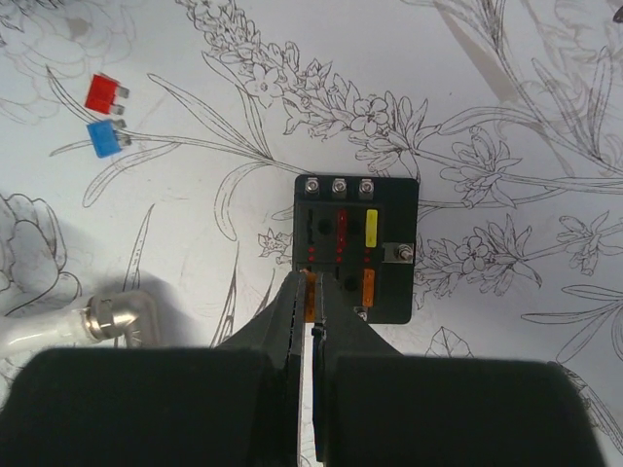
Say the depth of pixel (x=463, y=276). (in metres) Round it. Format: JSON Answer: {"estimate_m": 0.23}
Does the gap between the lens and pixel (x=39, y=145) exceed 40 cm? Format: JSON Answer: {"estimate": false}
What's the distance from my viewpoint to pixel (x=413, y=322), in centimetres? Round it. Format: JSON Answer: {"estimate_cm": 23}
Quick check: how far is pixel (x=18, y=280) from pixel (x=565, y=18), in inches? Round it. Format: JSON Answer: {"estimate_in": 14}
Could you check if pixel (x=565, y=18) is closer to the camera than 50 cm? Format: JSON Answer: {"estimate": true}
